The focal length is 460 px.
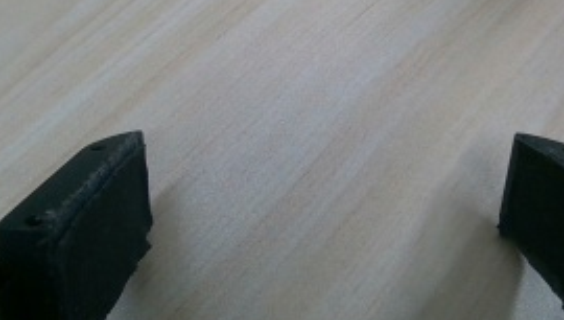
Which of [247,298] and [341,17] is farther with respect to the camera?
[341,17]

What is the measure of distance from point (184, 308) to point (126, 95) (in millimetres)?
58

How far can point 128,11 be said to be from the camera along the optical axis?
0.441 ft

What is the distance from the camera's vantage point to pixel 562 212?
0.072m

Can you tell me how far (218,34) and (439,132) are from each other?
68 millimetres

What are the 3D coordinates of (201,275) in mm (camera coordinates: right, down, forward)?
(-18, 26, 104)

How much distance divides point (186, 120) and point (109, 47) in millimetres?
34

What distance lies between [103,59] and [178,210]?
5.1cm

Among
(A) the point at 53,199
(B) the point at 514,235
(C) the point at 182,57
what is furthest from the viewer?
(C) the point at 182,57

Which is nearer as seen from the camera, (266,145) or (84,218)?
(84,218)

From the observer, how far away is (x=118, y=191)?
77 millimetres

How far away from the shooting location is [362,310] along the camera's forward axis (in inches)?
3.98

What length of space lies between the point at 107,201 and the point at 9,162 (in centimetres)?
6.0

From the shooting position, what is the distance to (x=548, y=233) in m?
0.076

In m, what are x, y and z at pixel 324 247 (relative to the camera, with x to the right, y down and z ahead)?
(0.010, 0.020, 0.106)

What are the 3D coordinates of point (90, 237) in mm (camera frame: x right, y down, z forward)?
(-28, 11, 68)

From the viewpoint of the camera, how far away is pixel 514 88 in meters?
0.122

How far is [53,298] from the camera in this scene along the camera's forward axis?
6.0cm

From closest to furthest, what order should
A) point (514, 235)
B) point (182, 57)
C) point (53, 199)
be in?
point (53, 199) < point (514, 235) < point (182, 57)

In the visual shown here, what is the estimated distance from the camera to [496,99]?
0.121 meters

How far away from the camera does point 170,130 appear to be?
11.9 cm
